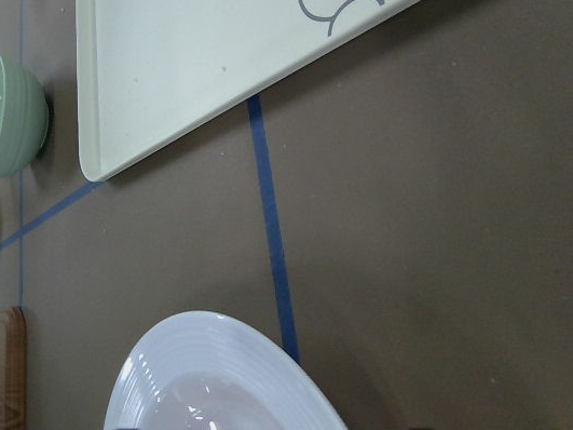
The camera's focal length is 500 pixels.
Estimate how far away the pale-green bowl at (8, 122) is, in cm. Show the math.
Physical size ≈ 11.7 cm
Opposite edges: (1, 176), (17, 63)
Apparent size = √((17 − 1)² + (176 − 63)²) = 114 px
Distance from the camera = focal length × physical size ÷ apparent size = 500 × 11.7 ÷ 114 = 51.3 cm
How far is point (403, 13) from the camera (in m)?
0.217
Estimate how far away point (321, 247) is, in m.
0.238
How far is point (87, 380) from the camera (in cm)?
40.5
